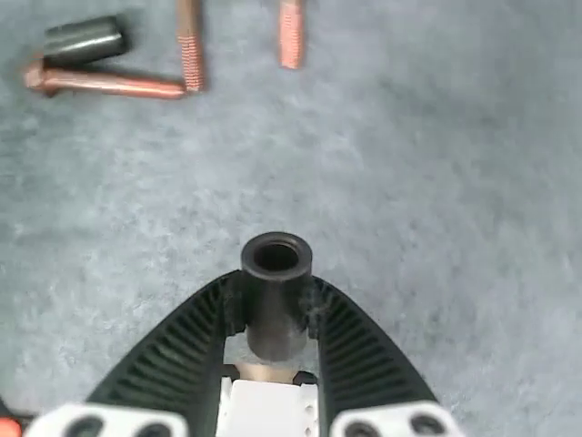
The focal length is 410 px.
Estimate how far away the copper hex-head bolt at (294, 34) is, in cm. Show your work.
Actual size ≈ 1.2 cm
Edges: (279, 34), (303, 34)
Size in the image = 303 - 279 = 24 px
Distance from the camera = focal length · actual size / size in the image = 410 · 1.2 / 24 = 20.5 cm
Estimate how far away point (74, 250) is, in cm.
24.0
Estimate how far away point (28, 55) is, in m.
0.208
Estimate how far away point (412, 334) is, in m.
0.258
